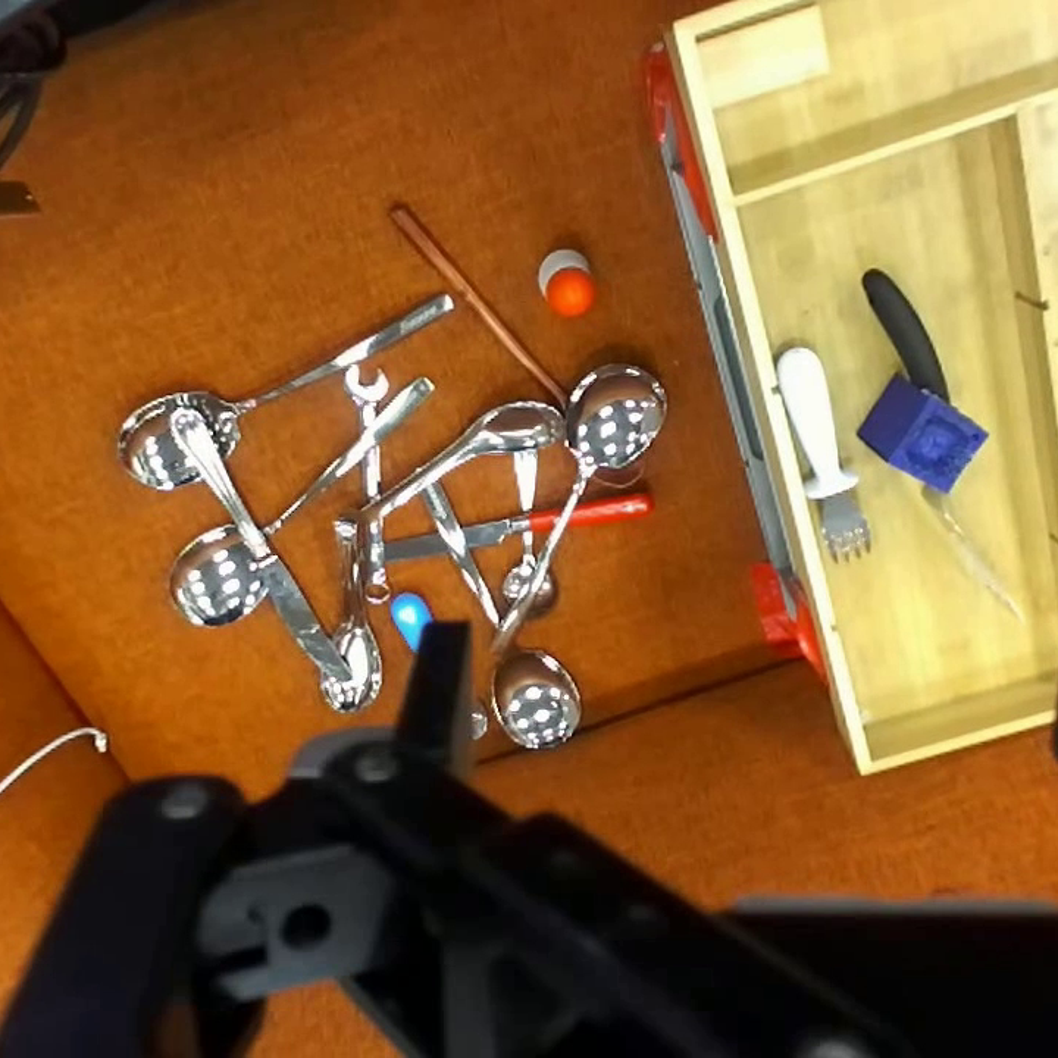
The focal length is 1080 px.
I'm curious how wide the blue block at (922, 435) is. Give it in centimetres.

5.4

Report the point-to-point distance between the blue block at (922, 435) and the red-handled knife at (614, 509). Give it in centimetres.

23.6

How far away does the round-bowled silver spoon at (537, 695) sit from the point where this was shot? Give it in centimetres.

78.0

